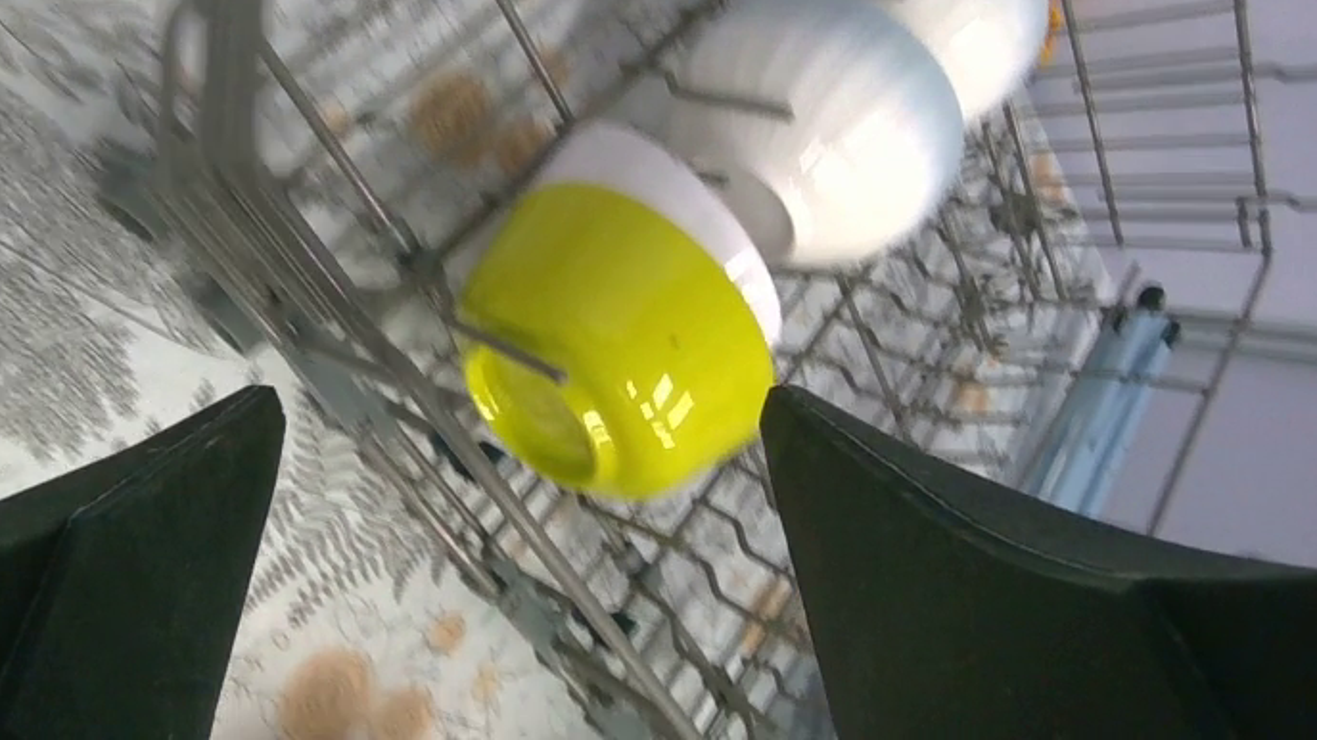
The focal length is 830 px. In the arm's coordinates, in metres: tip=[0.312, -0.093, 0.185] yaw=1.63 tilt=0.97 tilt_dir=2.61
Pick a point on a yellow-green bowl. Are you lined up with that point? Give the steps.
Yellow-green bowl: at (599, 290)
Where the gripper would land if lowered vertically: (214, 294)
Error right in the image ≈ 0.071 m
Error up in the image ≈ 0.008 m
Image right, in the arm's axes = (cos(yaw), sin(yaw)) = (cos(1.63), sin(1.63)) = (-0.059, 0.998)
Image up, in the arm's axes = (-sin(yaw), cos(yaw)) = (-0.998, -0.059)
Move = error right × image right + error up × image up = 0.071 × (-0.059, 0.998) + 0.008 × (-0.998, -0.059) = (-0.012, 0.070) m
New position = tip + move = (0.312, -0.093) + (-0.012, 0.070) = (0.300, -0.023) m
Length of the move = √((-0.012)² + 0.070²) = 0.071 m
Lined up (within 0.02 m)? 0.071 ≥ 0.02, so no
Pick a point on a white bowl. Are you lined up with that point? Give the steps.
White bowl: at (831, 179)
Where the gripper would land if lowered vertically: (214, 294)
Error right in the image ≈ 0.165 m
Error up in the image ≈ 0.040 m
Image right, in the arm's axes = (cos(yaw), sin(yaw)) = (cos(1.63), sin(1.63)) = (-0.059, 0.998)
Image up, in the arm's axes = (-sin(yaw), cos(yaw)) = (-0.998, -0.059)
Move = error right × image right + error up × image up = 0.165 × (-0.059, 0.998) + 0.040 × (-0.998, -0.059) = (-0.050, 0.162) m
New position = tip + move = (0.312, -0.093) + (-0.050, 0.162) = (0.262, 0.069) m
Length of the move = √((-0.050)² + 0.162²) = 0.170 m
Lined up (within 0.02 m)? 0.170 ≥ 0.02, so no
